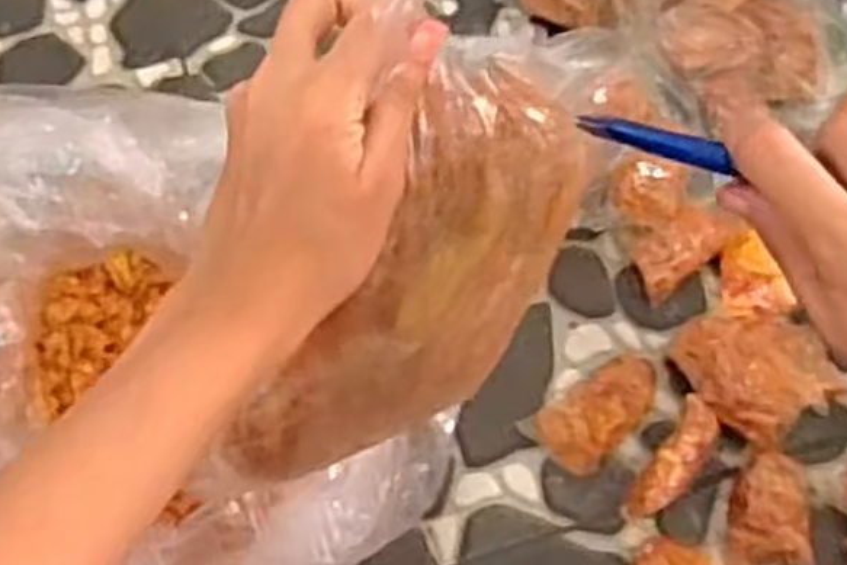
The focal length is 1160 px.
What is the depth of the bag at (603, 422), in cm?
77.7
